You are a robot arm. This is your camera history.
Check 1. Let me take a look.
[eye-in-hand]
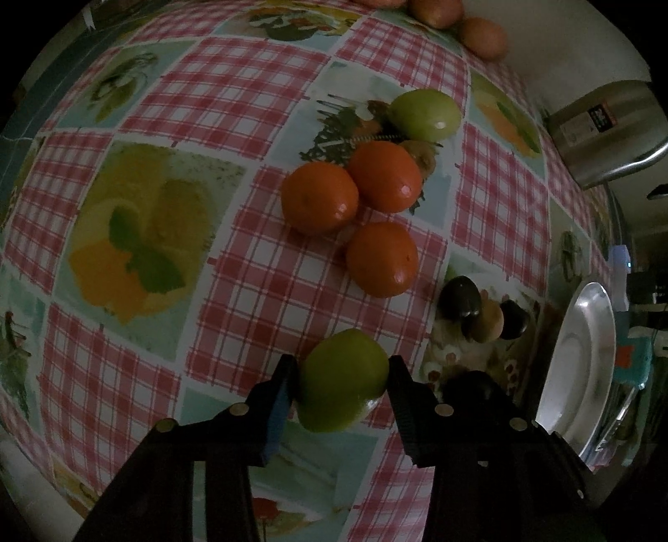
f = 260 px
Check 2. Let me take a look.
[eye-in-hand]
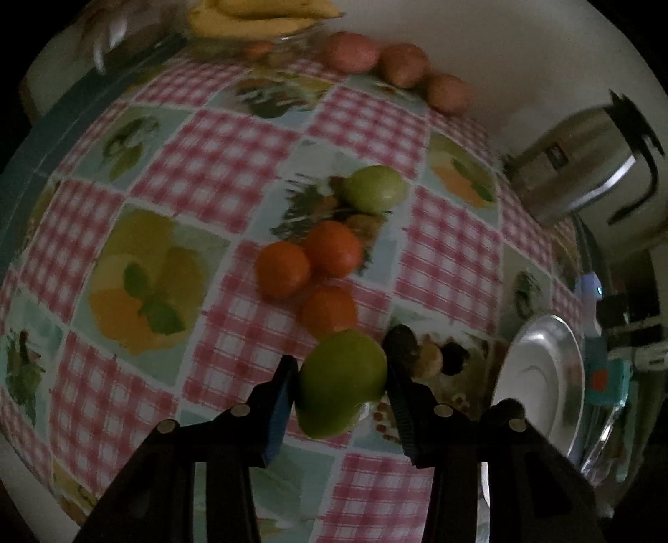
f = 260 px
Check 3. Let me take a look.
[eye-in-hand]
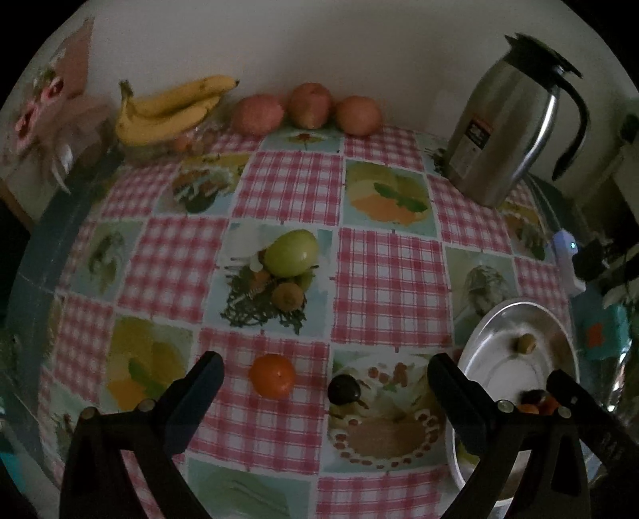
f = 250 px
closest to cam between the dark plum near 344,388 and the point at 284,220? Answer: the dark plum near 344,388
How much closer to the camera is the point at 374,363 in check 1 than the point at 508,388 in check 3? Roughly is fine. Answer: 9 cm
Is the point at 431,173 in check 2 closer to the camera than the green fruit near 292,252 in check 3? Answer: no
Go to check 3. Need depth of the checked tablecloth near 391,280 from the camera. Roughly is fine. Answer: 24 cm
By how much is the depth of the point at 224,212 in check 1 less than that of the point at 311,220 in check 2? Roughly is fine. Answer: 7 cm
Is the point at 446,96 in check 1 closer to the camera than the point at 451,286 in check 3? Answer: yes
